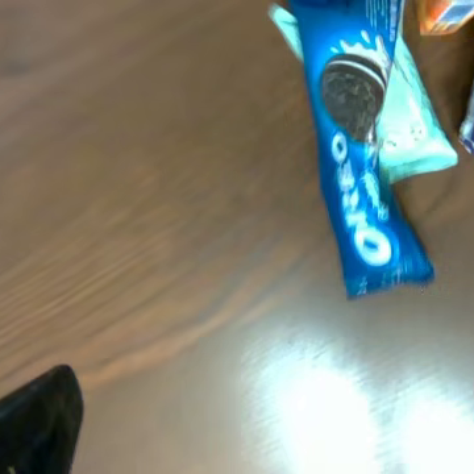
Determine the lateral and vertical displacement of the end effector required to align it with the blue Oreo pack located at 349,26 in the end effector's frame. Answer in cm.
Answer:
right: 3.5 cm and up: 7.8 cm
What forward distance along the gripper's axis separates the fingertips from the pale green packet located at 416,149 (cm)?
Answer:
20.3 cm
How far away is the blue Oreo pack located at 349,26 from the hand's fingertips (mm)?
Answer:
195 mm
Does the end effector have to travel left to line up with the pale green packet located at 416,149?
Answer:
no
